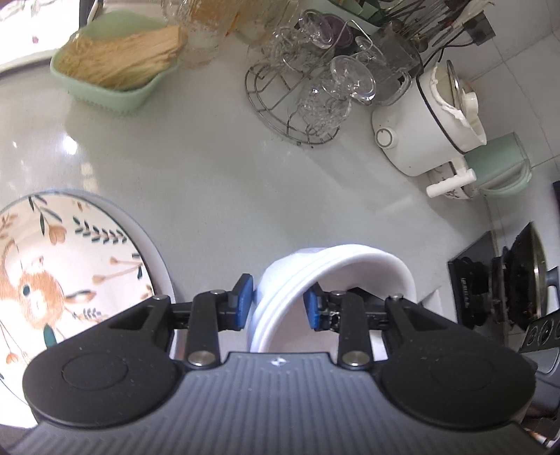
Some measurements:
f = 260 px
<question>Which one is closer up, the green kettle at (501, 165) or the white cooker at (427, 130)?
A. the green kettle
B. the white cooker</question>
<answer>B.</answer>
<question>Tell me the distance from the viewpoint to the surface at (439, 114).
A. 24.1 cm
B. 34.0 cm</question>
<answer>B.</answer>
<question>How far from the camera would you say the surface at (108, 270) is?
A. 9.4 cm
B. 18.0 cm</question>
<answer>B.</answer>
<question>How far back from the lens is the surface at (82, 78)?
A. 121.9 cm
B. 18.5 cm
C. 65.0 cm
D. 34.6 cm</question>
<answer>B.</answer>
<question>Which is nearer to us in this shot, the surface at (404, 393) or the surface at (429, 190)?
A. the surface at (404, 393)
B. the surface at (429, 190)</question>
<answer>A.</answer>
<question>Say which is nearer to the lens: the surface at (104, 40) or the surface at (387, 412).
A. the surface at (104, 40)
B. the surface at (387, 412)</question>
<answer>B.</answer>
<question>What is the direct line distance between the green kettle at (501, 165) and the white cooker at (427, 130)?
A. 83.4 cm
B. 40.1 cm
C. 173.6 cm</question>
<answer>B.</answer>
